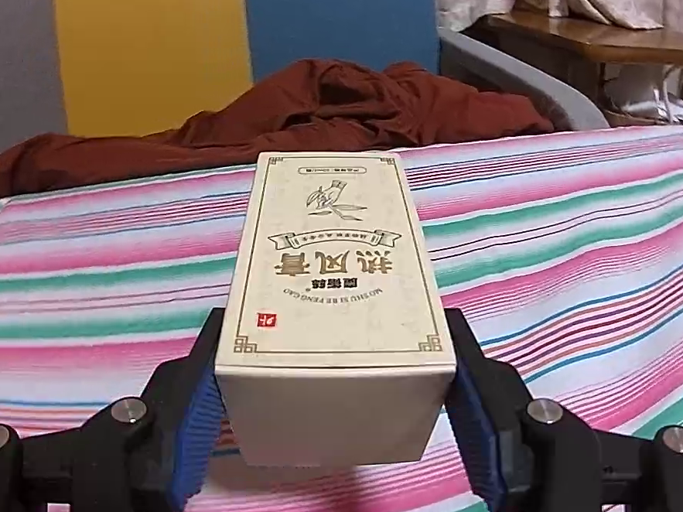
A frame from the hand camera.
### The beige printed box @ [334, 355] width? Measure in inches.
Around 2.0 in.

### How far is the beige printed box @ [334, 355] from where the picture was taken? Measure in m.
Around 0.100 m.

